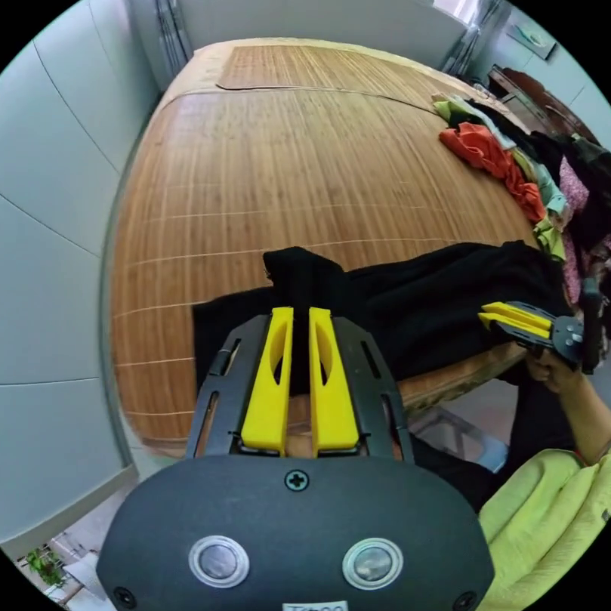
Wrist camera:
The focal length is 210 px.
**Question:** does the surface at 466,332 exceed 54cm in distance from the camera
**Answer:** no

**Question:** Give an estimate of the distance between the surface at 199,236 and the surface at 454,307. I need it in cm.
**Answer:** roughly 42.8cm

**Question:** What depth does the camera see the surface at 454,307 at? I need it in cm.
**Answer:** The depth is 31.6cm.

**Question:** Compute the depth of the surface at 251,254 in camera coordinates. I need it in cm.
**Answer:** Somewhere near 30.5cm.

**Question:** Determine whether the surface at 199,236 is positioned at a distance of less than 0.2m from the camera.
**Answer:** no

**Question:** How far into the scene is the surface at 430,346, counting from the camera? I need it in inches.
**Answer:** Around 11.6in.

